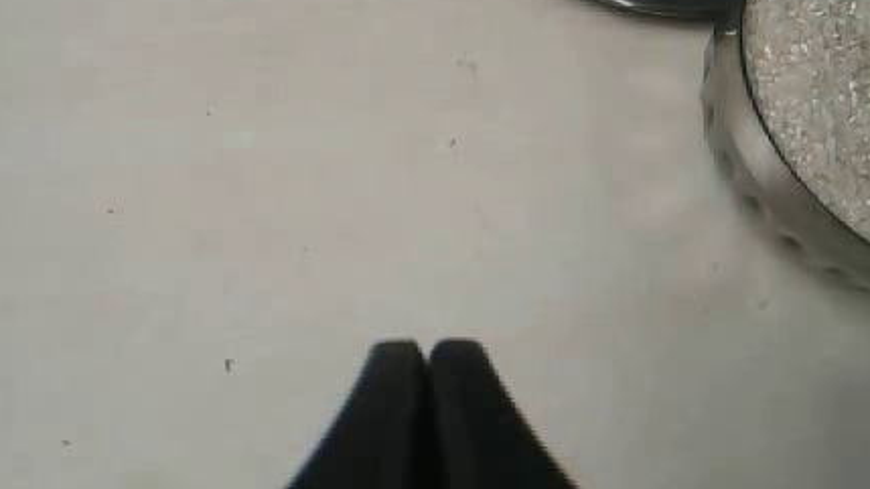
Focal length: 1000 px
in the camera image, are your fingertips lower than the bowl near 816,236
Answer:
Yes
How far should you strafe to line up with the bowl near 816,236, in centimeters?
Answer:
Right 12.6 centimeters
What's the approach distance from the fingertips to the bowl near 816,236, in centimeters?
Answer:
18.8 centimeters
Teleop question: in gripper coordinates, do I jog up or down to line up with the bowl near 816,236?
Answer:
Down
